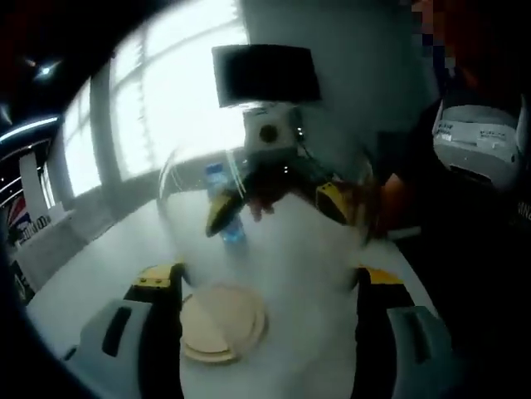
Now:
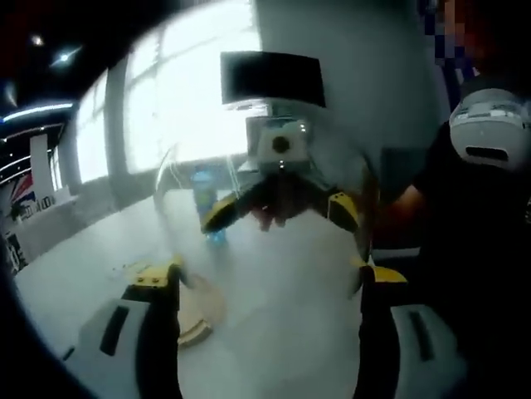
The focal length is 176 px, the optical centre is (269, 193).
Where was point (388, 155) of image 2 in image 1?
[382, 137]
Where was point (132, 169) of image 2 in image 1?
[125, 176]
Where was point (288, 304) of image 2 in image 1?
[327, 292]
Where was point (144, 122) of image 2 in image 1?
[134, 127]
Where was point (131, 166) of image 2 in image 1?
[124, 173]
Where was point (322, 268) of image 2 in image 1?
[348, 254]
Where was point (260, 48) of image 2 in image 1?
[247, 41]
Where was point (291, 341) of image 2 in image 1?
[341, 326]
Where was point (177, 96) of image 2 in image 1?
[165, 96]
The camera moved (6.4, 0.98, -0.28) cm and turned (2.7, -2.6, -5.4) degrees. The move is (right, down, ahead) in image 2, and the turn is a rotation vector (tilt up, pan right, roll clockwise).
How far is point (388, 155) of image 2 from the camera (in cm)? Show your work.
Match in image 1: (382, 137)
Lens distortion: too large to triangulate
Depth ≈ 103.0 cm
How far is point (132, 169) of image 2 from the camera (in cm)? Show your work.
Match in image 1: (125, 176)
Lens distortion: too large to triangulate
Depth ≈ 160.9 cm
